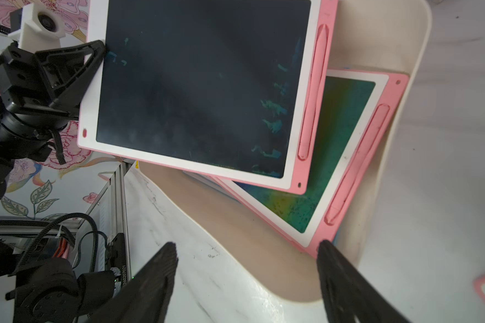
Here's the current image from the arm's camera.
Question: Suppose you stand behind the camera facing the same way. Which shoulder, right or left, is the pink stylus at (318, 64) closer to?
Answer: right

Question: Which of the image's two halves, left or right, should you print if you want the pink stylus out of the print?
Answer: left

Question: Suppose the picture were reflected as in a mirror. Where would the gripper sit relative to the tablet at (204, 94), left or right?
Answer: left

